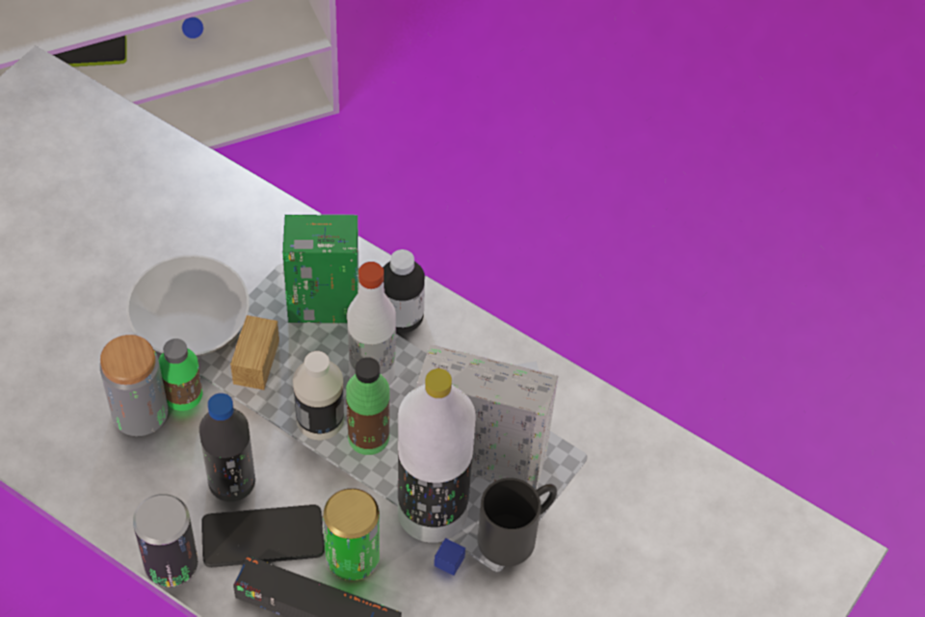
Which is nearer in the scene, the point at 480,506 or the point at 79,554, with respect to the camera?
the point at 480,506

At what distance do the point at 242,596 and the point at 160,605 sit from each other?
0.75m

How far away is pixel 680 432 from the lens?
7.576 feet

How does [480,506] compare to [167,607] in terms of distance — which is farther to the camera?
[167,607]

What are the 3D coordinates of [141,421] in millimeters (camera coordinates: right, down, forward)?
(-404, 142, 2244)

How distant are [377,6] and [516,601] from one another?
1737 mm

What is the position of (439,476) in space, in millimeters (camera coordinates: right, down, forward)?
(-26, 194, 2066)

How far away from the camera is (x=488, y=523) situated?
2122 mm

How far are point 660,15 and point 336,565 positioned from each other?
70.85 inches

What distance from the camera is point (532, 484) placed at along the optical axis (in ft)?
7.33

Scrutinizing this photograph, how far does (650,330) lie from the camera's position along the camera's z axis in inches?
125.20

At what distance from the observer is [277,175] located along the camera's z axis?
10.973 ft

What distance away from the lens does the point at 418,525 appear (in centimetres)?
217.6

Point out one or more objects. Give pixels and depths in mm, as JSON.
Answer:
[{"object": "jar", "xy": [133, 385], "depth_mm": 2178}]

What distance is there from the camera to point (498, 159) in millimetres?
3385

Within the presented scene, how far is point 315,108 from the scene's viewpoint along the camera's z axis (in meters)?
3.42

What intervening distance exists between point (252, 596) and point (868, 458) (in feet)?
4.33

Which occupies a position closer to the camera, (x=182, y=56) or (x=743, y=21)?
(x=182, y=56)
